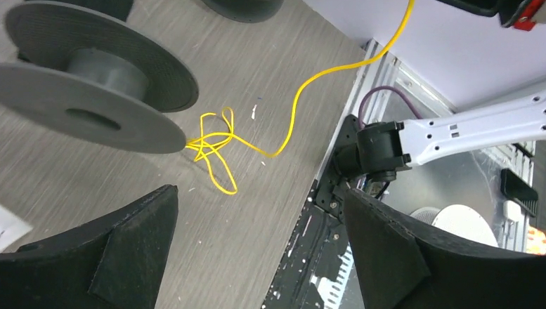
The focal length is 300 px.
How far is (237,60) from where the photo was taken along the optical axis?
53.1 cm

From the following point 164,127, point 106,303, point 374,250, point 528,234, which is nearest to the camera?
point 106,303

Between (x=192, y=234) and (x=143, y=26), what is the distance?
332 millimetres

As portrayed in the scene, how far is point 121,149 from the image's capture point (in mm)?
413

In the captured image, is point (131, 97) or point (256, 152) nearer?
point (131, 97)

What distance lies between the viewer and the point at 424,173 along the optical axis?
659 millimetres

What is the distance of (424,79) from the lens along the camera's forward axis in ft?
2.386

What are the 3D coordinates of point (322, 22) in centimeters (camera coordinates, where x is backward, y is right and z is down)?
(-63.9, 10.3, -27.8)

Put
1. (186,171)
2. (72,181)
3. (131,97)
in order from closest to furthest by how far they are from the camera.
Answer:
(131,97), (72,181), (186,171)

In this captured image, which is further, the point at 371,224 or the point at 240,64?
the point at 240,64

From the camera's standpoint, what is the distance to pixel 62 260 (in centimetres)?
6.3

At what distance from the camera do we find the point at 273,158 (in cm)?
51.7

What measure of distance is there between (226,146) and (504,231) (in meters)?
0.700

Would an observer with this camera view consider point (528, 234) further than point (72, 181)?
Yes

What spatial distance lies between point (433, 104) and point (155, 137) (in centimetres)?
65.3

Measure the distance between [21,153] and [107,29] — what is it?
0.720 ft

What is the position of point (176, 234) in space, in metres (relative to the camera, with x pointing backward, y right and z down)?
(-0.423, -0.137, 0.112)

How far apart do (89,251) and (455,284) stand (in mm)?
84

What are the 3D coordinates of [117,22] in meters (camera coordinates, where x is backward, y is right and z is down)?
(-0.261, -0.136, -0.115)

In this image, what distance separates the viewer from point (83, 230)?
0.087 meters

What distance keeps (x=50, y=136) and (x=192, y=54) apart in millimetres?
239

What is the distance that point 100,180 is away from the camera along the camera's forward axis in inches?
15.66

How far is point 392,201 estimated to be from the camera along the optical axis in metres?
0.604
